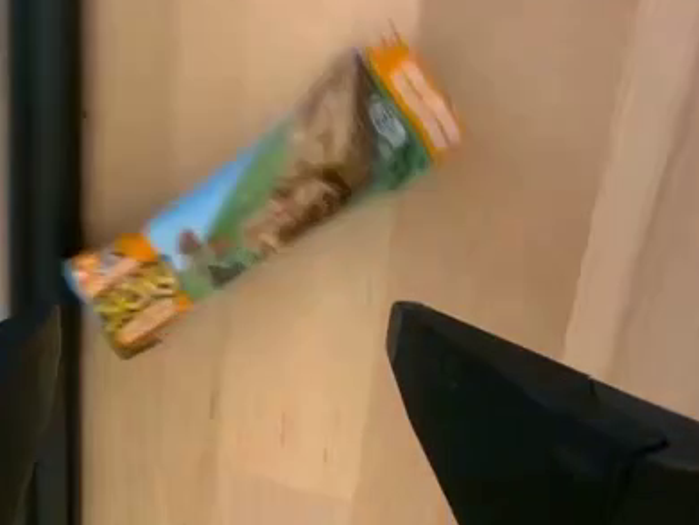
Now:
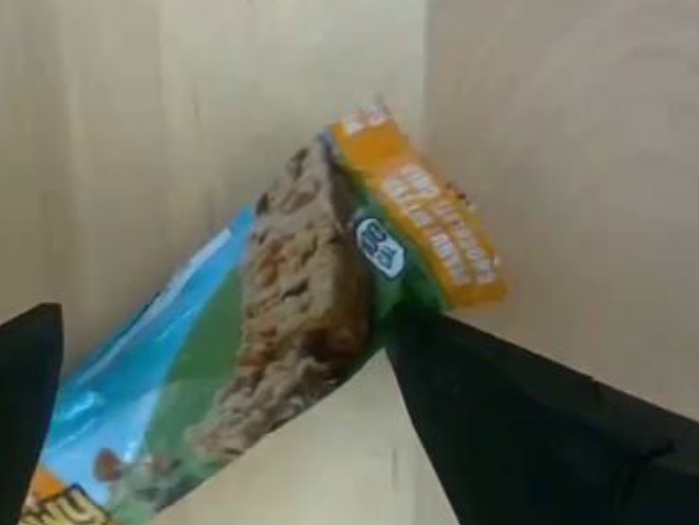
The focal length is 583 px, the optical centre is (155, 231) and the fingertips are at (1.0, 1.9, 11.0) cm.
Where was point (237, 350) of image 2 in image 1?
[280, 171]
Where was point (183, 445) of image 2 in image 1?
[238, 234]
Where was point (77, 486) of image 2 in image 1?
[164, 256]
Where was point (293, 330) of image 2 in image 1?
[317, 163]
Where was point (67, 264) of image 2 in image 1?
[169, 142]
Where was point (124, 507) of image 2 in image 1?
[192, 279]
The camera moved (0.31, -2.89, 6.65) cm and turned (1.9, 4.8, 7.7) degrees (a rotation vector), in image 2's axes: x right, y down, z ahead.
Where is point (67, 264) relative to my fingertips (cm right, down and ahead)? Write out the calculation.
Same point in image 1: (169, 142)
Lens distortion: small
Corrected for the turn = (169, 142) rotated by (-1.9, -4.8, -7.7) degrees = (110, 164)
Disparity in y = 164 - 264 = -100 px
Pixels from centre = 164 - 231 = -67 px
Depth = (focal length * move down - pixels from centre * move ahead) / disparity = (583 * (-2.89) - (-67) * 6.65) / (-100) = (-1684.87 - (-445.55)) / (-100) = -1239.32 / (-100) = 12.4 cm
Right of the camera = (x - centre x) * depth / focal length = (67 - 155) * 12.4 / 583 = -1.9 cm
Down from the camera = (y - centre y) * depth / focal length = (264 - 231) * 12.4 / 583 = 0.7 cm
Offset = (right, down, depth) - fingertips = (-1.9, 0.7, 12.4) - (1.0, 1.9, 11.0) = (-2.9, -1.2, 1.4) cm
Would closing now pinch that exact spot? no
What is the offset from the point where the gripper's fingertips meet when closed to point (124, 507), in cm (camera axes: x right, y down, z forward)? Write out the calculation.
Same point in image 1: (192, 279)
Lens distortion: small
Corrected for the turn = (192, 279) rotated by (-1.9, -4.8, -7.7) degrees = (151, 296)
Disparity in y = 296 - 507 = -211 px
Pixels from centre = 296 - 231 = 65 px
Depth = (focal length * move down - pixels from centre * move ahead) / disparity = (583 * (-2.89) - 65 * 6.65) / (-211) = (-1684.87 - 432.25) / (-211) = -2117.12 / (-211) = 10.0 cm
Right of the camera = (x - centre x) * depth / focal length = (124 - 155) * 10.0 / 583 = -0.5 cm
Down from the camera = (y - centre y) * depth / focal length = (507 - 231) * 10.0 / 583 = 4.7 cm
Offset = (right, down, depth) - fingertips = (-0.5, 4.7, 10.0) - (1.0, 1.9, 11.0) = (-1.5, 2.8, -1.0) cm
Would closing now pinch that exact spot? no
